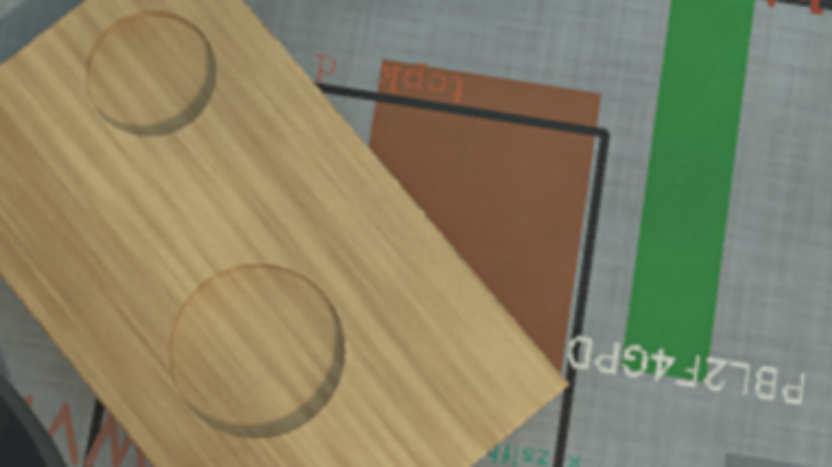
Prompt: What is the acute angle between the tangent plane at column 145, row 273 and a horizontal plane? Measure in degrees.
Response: 0°.

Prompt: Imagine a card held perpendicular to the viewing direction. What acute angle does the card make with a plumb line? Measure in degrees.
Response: 79°.

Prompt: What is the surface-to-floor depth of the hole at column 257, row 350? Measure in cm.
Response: 0.4 centimetres.

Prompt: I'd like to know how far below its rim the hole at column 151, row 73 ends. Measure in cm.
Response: 0.4 centimetres.

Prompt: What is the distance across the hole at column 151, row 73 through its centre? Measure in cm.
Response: 2.5 centimetres.

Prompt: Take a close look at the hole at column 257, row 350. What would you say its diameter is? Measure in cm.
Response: 3.3 centimetres.

